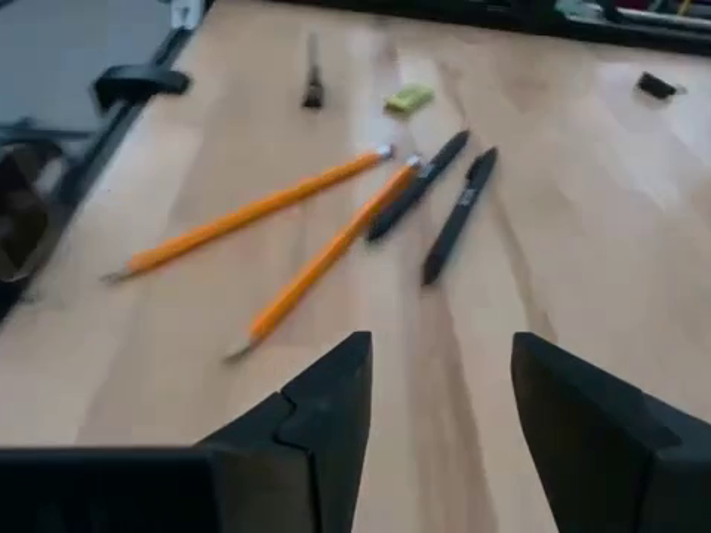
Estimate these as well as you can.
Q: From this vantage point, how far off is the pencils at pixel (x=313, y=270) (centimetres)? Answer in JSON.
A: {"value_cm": 22.7}
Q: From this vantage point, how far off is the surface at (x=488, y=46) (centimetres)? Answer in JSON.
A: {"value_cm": 49.6}
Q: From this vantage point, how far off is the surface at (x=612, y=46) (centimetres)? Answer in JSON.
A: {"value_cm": 54.9}
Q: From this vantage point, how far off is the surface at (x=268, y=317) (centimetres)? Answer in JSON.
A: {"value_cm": 20.6}
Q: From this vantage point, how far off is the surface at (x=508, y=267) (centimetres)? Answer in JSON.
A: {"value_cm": 24.7}
